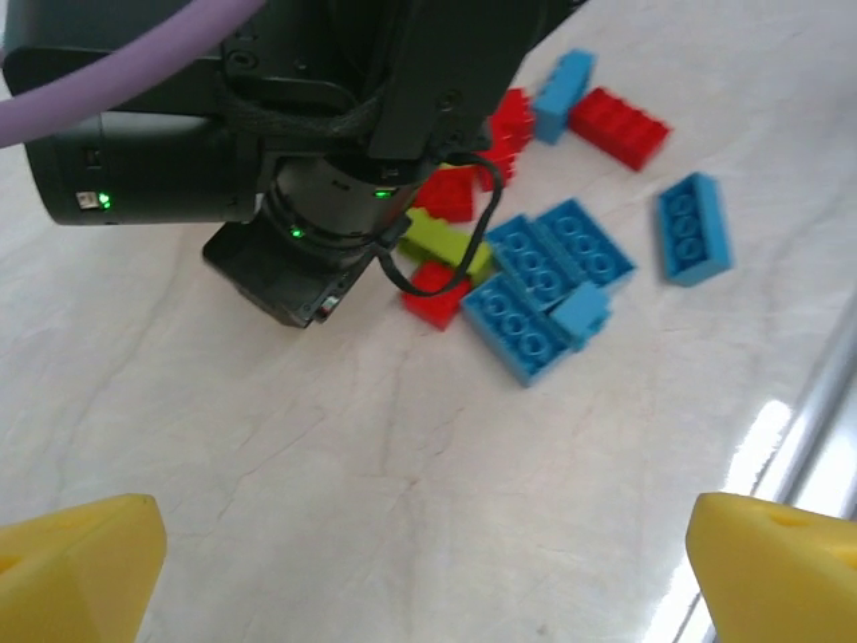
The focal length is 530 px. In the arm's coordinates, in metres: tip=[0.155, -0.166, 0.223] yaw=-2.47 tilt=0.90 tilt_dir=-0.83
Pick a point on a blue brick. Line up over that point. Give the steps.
Blue brick: pixel (691, 221)
Going straight down, the gripper lands at: (458, 555)
Error right in the picture ≈ 0.150 m
Error up in the picture ≈ 0.184 m
Picture right, in the arm's axes = (cos(yaw), sin(yaw)) = (cos(-2.47), sin(-2.47)) = (-0.783, -0.622)
Picture up, in the arm's axes = (-sin(yaw), cos(yaw)) = (0.622, -0.783)
Move = error right × picture right + error up × picture up = 0.150 × (-0.783, -0.622) + 0.184 × (0.622, -0.783) = (-0.003, -0.237) m
Target = tip + move = (0.155, -0.166) + (-0.003, -0.237) = (0.152, -0.403) m
Length of the move = √((-0.003)² + (-0.237)²) = 0.237 m
Lined up before moving (within 0.02 m)? 0.237 ≥ 0.02, so no
